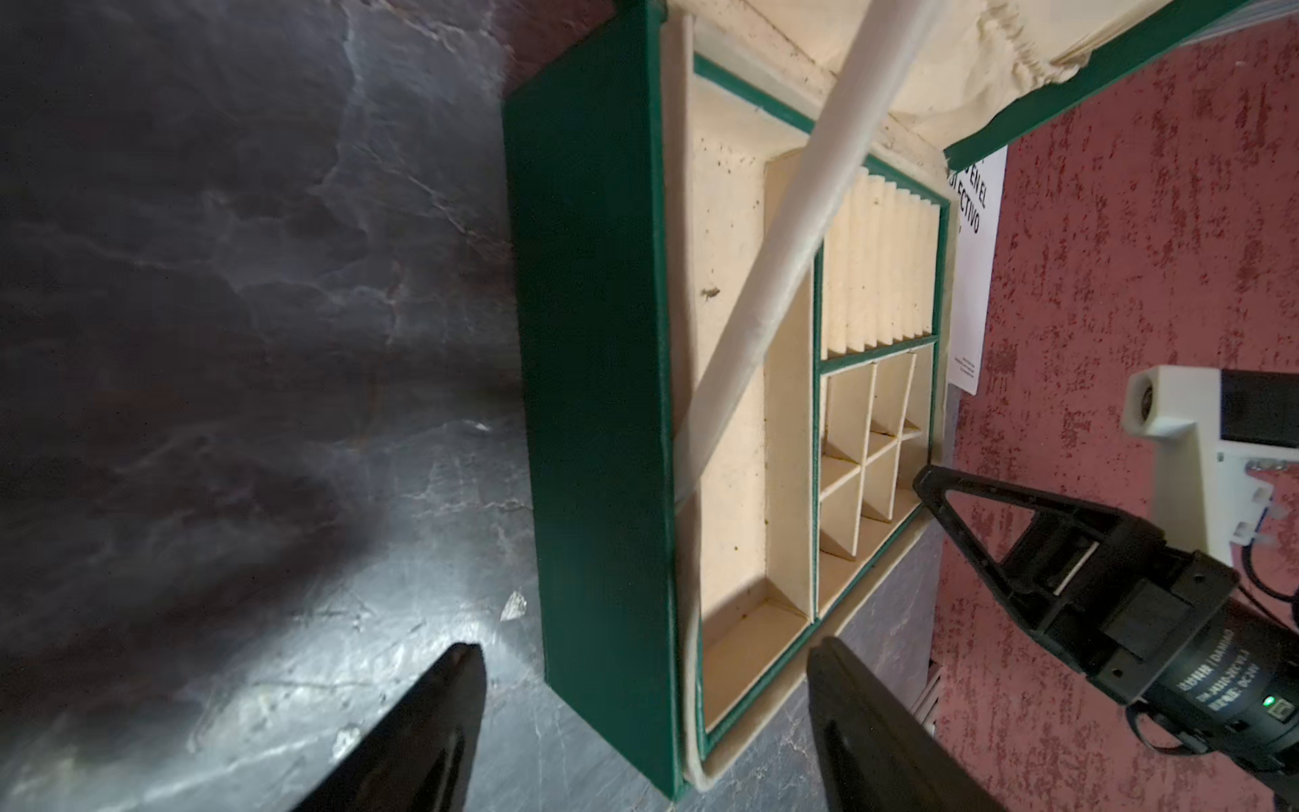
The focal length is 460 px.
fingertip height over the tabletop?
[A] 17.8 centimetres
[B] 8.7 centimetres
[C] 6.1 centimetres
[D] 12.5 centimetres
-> C
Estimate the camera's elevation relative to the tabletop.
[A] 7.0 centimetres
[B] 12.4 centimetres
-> B
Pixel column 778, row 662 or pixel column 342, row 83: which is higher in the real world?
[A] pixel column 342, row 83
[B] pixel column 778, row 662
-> B
